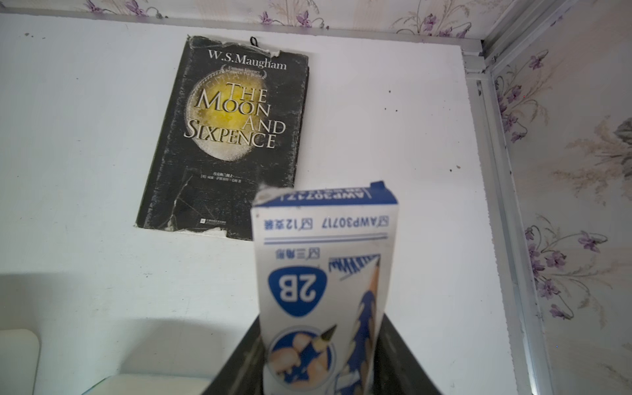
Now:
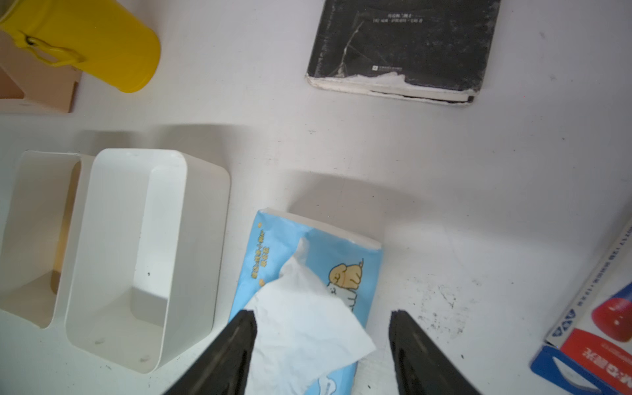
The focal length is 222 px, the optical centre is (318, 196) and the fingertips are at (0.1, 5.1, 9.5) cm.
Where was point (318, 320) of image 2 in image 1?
out of view
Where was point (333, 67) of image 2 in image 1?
[163, 219]
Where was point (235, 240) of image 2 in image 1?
out of view
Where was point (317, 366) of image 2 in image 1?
out of view
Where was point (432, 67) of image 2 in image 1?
[249, 222]
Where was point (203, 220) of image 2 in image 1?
out of view
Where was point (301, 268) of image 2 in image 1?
out of view
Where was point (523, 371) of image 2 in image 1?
out of view
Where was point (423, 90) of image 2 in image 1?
[244, 240]
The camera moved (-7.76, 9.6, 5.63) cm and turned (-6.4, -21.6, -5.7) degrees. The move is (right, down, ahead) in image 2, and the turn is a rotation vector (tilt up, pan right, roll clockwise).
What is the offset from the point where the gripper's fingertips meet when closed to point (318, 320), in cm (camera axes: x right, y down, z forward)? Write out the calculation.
In image 1: out of view, so can't triangulate
Depth ≈ 14.1 cm
Right of the camera ≈ 0.0 cm
Down from the camera ≈ 7.4 cm
Offset = (right, down, depth) − fingertips = (0.0, 7.4, 14.1) − (0.1, 5.1, 9.5) = (-0.1, 2.3, 4.6) cm
Would the fingertips close on that exact spot? no
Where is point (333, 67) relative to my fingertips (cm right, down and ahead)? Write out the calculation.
In image 1: (163, 219)
Lens distortion: small, but non-square pixels can throw off triangulation
Depth ≈ 21.0 cm
Right of the camera ≈ 1.5 cm
Down from the camera ≈ -11.3 cm
Offset = (right, down, depth) − fingertips = (1.5, -11.3, 21.0) − (0.1, 5.1, 9.5) = (1.4, -16.4, 11.5) cm
Would the fingertips close on that exact spot? no
